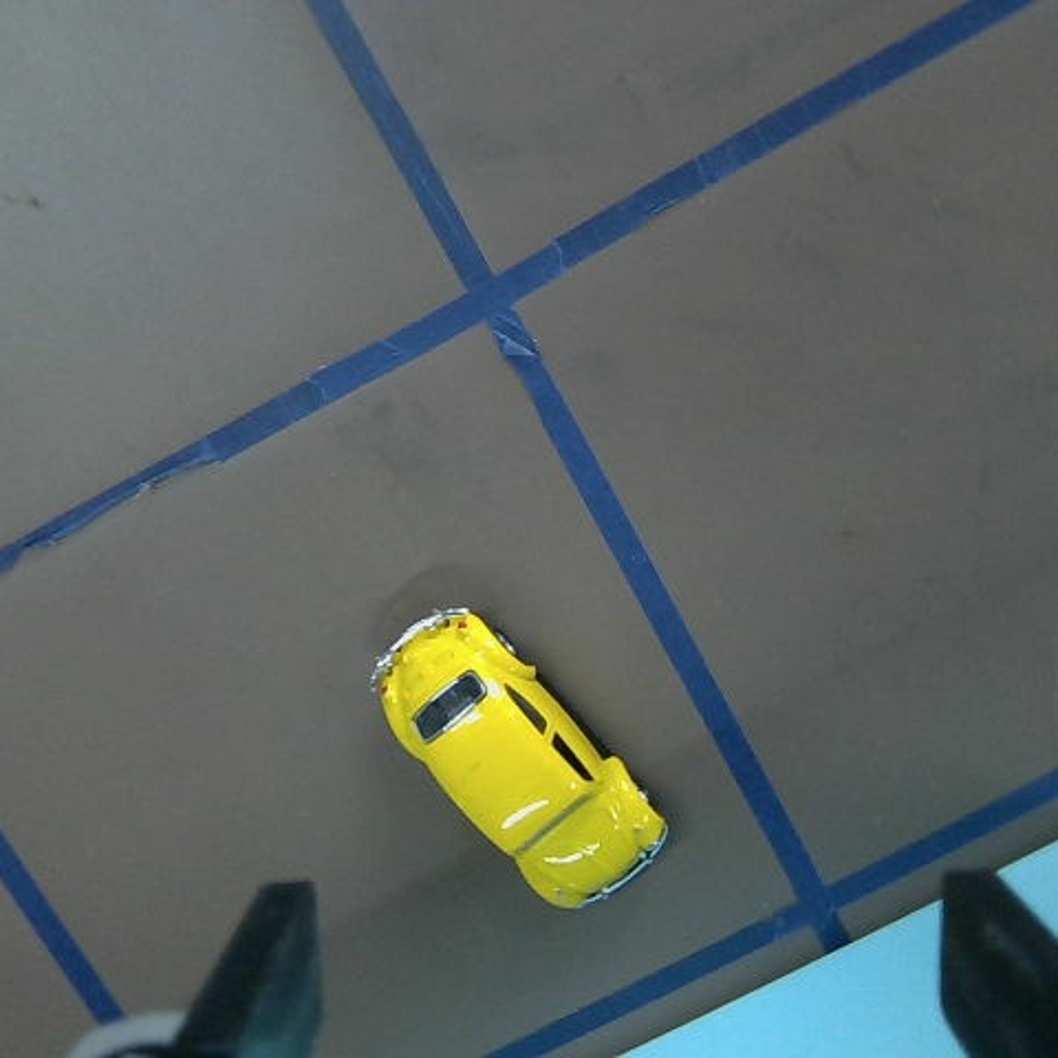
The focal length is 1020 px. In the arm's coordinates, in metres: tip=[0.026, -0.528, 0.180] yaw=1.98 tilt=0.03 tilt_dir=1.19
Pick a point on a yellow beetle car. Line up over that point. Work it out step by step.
Yellow beetle car: pixel (470, 710)
Spot straight below the gripper: (572, 639)
Gap right in the picture ~ -0.033 m
Gap up in the picture ~ -0.015 m
Picture right, in the arm's axes = (cos(yaw), sin(yaw)) = (cos(1.98), sin(1.98)) = (-0.398, 0.917)
Picture up, in the arm's axes = (-sin(yaw), cos(yaw)) = (-0.917, -0.398)
Move = gap right * picture right + gap up * picture up = -0.033 * (-0.398, 0.917) + (-0.015) * (-0.917, -0.398) = (0.027, -0.024) m
New position = tip + move = (0.026, -0.528) + (0.027, -0.024) = (0.053, -0.552) m
Length of the move = sqrt(0.027**2 + (-0.024)**2) = 0.036 m
Lined up before moving (within 0.02 m)? 0.036 >= 0.02, so no
